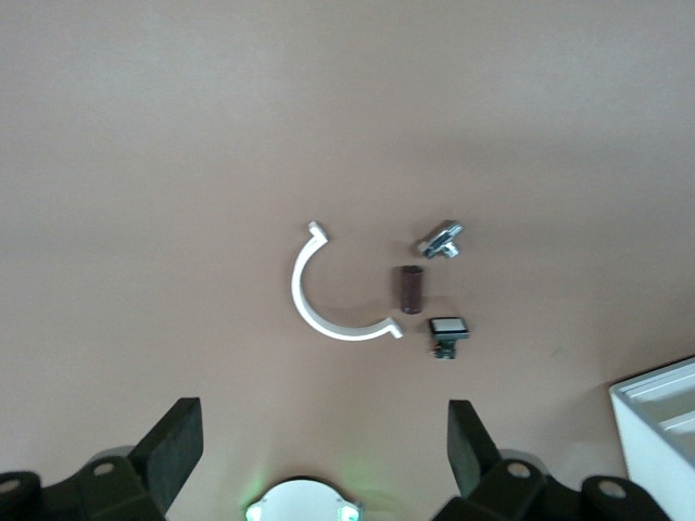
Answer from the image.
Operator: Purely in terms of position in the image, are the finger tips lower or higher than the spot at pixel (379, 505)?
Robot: Higher.
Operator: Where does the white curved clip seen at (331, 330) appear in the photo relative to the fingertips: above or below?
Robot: Above.
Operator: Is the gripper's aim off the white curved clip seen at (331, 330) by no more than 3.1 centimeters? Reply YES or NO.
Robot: NO.
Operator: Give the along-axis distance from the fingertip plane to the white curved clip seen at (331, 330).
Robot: 419 millimeters.
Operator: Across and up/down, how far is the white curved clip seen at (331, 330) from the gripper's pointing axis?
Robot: Left: 17 millimeters, then down: 66 millimeters.
